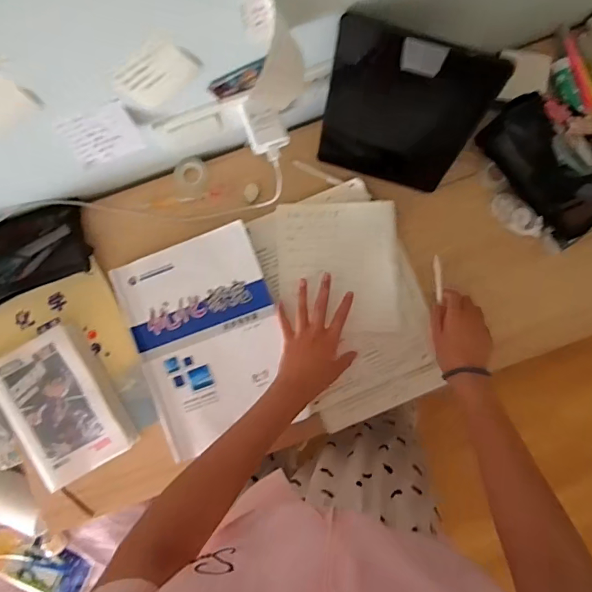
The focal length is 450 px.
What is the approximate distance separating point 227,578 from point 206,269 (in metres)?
0.41

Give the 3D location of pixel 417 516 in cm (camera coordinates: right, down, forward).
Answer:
(14.4, 26.1, 53.7)

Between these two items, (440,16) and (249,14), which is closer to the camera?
(249,14)

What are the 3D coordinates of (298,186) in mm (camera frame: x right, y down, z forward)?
(4, -162, 663)

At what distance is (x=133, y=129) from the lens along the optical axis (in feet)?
1.70

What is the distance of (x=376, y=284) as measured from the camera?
0.66 m

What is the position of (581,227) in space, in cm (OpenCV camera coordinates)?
(40.1, -9.7, 62.2)

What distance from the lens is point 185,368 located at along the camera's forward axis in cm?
66.0

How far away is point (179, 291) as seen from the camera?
0.66 m

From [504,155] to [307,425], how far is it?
19.33 inches

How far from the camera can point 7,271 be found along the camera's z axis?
2.154 feet

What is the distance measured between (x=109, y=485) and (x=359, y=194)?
0.56 m

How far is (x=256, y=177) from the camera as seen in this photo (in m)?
0.67

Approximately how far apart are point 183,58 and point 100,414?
0.48 meters

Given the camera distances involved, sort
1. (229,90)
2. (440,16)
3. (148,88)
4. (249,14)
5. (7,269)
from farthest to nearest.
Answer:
(7,269) > (440,16) > (229,90) > (148,88) > (249,14)

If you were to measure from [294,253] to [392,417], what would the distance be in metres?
0.35

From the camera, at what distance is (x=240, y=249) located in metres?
0.64

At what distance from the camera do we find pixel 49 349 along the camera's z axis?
2.146ft

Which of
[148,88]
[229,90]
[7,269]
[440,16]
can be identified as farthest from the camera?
[7,269]

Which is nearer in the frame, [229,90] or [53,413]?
[229,90]

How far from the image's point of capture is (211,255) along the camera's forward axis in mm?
642

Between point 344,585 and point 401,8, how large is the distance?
0.60 metres

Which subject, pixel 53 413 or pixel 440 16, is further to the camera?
pixel 53 413
